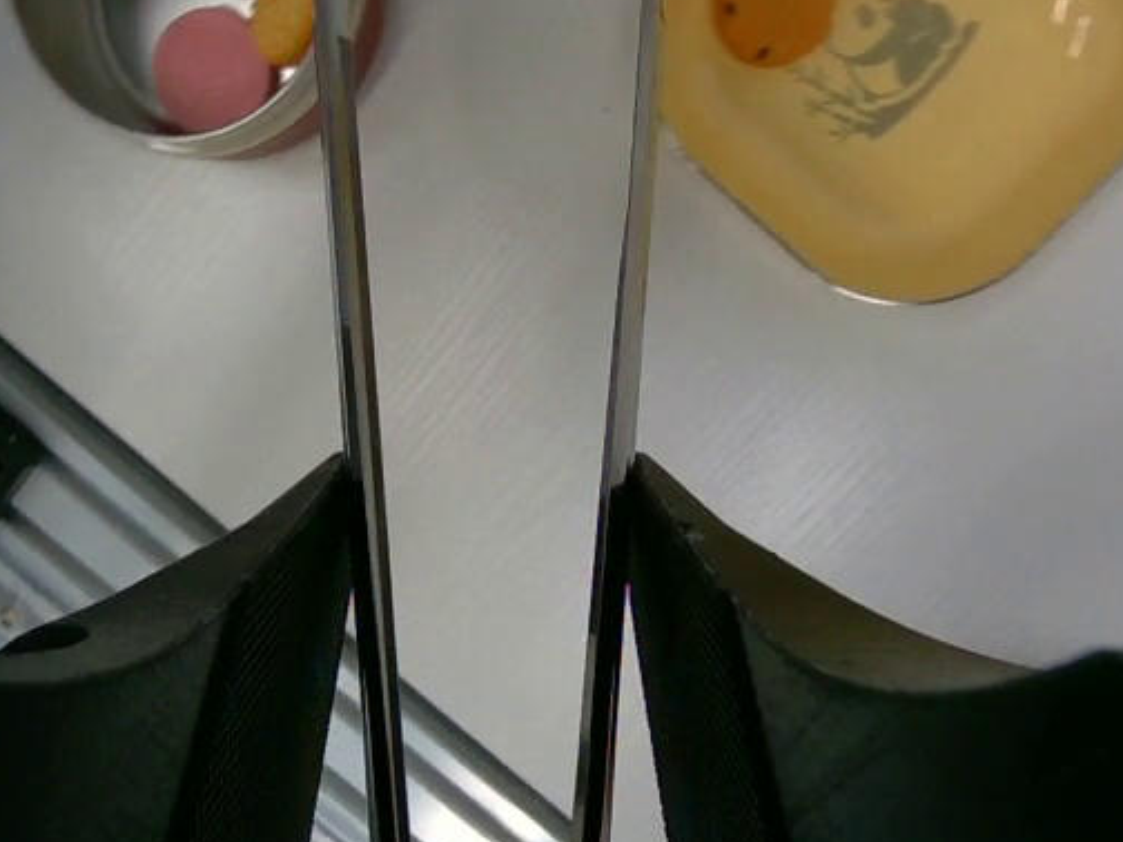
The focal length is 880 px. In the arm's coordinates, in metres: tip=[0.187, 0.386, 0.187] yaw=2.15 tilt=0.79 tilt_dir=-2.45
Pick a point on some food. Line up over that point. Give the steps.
Food: pixel (281, 21)
Spot straight below the gripper: (544, 358)
Gap right in the picture ~ -0.088 m
Gap up in the picture ~ 0.115 m
Picture right, in the arm's axes = (cos(yaw), sin(yaw)) = (cos(2.15), sin(2.15)) = (-0.547, 0.837)
Picture up, in the arm's axes = (-sin(yaw), cos(yaw)) = (-0.837, -0.547)
Move = gap right * picture right + gap up * picture up = -0.088 * (-0.547, 0.837) + 0.115 * (-0.837, -0.547) = (-0.048, -0.137) m
Target = tip + move = (0.187, 0.386) + (-0.048, -0.137) = (0.139, 0.249) m
Distance to move = sqrt((-0.048)**2 + (-0.137)**2) = 0.145 m
Lined up already (within 0.02 m)? 0.145 >= 0.02, so no
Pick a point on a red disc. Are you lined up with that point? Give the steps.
Red disc: pixel (212, 76)
Spot straight below the gripper: (544, 358)
Gap right in the picture ~ -0.117 m
Gap up in the picture ~ 0.099 m
Picture right, in the arm's axes = (cos(yaw), sin(yaw)) = (cos(2.15), sin(2.15)) = (-0.547, 0.837)
Picture up, in the arm's axes = (-sin(yaw), cos(yaw)) = (-0.837, -0.547)
Move = gap right * picture right + gap up * picture up = -0.117 * (-0.547, 0.837) + 0.099 * (-0.837, -0.547) = (-0.019, -0.152) m
Target = tip + move = (0.187, 0.386) + (-0.019, -0.152) = (0.168, 0.234) m
Distance to move = sqrt((-0.019)**2 + (-0.152)**2) = 0.153 m
Lined up (within 0.02 m)? 0.153 >= 0.02, so no
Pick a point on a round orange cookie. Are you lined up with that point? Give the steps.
Round orange cookie: pixel (772, 3)
Spot straight below the gripper: (544, 358)
Gap right in the picture ~ 0.073 m
Gap up in the picture ~ 0.119 m
Picture right, in the arm's axes = (cos(yaw), sin(yaw)) = (cos(2.15), sin(2.15)) = (-0.547, 0.837)
Picture up, in the arm's axes = (-sin(yaw), cos(yaw)) = (-0.837, -0.547)
Move = gap right * picture right + gap up * picture up = 0.073 * (-0.547, 0.837) + 0.119 * (-0.837, -0.547) = (-0.140, -0.004) m
Target = tip + move = (0.187, 0.386) + (-0.140, -0.004) = (0.047, 0.382) m
Distance to move = sqrt((-0.140)**2 + (-0.004)**2) = 0.140 m
Lined up (within 0.02 m)? 0.140 >= 0.02, so no
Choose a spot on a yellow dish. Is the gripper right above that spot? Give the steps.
Yellow dish: pixel (977, 94)
Spot straight below the gripper: (544, 358)
Gap right in the picture ~ 0.143 m
Gap up in the picture ~ 0.092 m
Picture right, in the arm's axes = (cos(yaw), sin(yaw)) = (cos(2.15), sin(2.15)) = (-0.547, 0.837)
Picture up, in the arm's axes = (-sin(yaw), cos(yaw)) = (-0.837, -0.547)
Move = gap right * picture right + gap up * picture up = 0.143 * (-0.547, 0.837) + 0.092 * (-0.837, -0.547) = (-0.155, 0.069) m
Target = tip + move = (0.187, 0.386) + (-0.155, 0.069) = (0.032, 0.455) m
Distance to move = sqrt((-0.155)**2 + 0.069**2) = 0.170 m
Lined up (within 0.02 m)? 0.170 >= 0.02, so no
